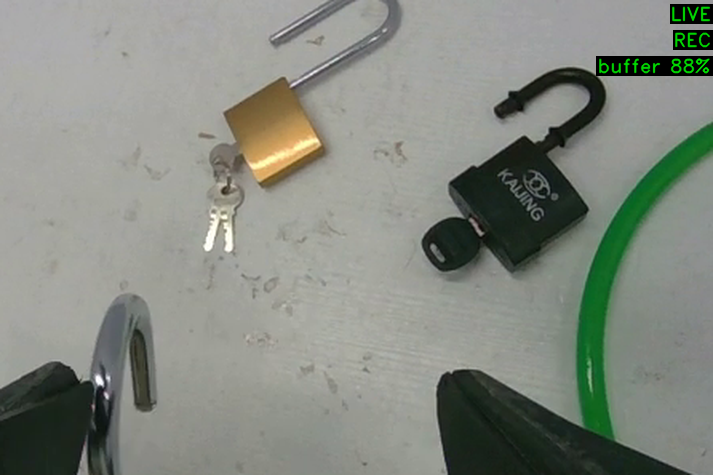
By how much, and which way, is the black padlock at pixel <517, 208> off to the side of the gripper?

It comes to 0.127 m to the right.

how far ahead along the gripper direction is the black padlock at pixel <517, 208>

0.176 m from the fingertips.

